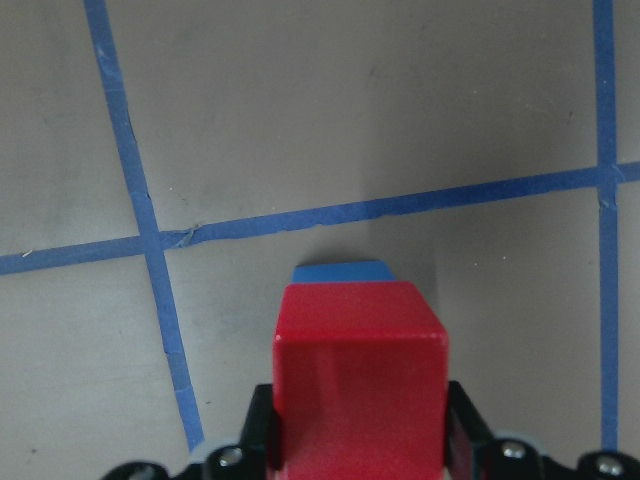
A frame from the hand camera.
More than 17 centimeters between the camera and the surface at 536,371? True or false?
true
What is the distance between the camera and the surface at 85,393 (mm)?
256 millimeters
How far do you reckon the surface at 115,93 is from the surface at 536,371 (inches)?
10.5 inches
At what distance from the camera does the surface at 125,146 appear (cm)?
22.8 centimeters
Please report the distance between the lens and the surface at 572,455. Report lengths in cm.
27.0 centimeters
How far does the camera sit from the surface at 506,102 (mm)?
228 millimeters
